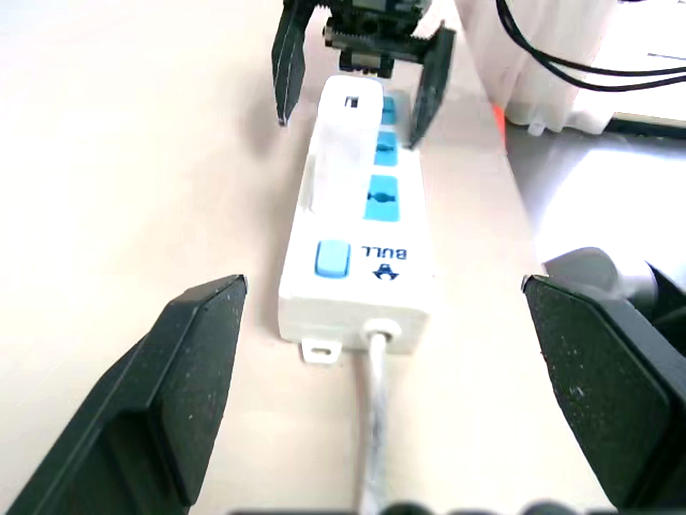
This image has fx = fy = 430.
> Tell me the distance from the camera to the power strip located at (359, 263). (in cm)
16.2 cm.
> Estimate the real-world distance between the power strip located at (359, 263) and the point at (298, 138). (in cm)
13.6 cm.
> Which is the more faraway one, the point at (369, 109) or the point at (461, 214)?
The point at (461, 214).
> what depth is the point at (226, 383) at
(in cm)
8.8 cm.
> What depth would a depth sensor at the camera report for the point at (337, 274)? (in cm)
15.5 cm.
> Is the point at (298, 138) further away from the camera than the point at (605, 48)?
Nope.
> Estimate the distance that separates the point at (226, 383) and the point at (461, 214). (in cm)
18.3 cm.
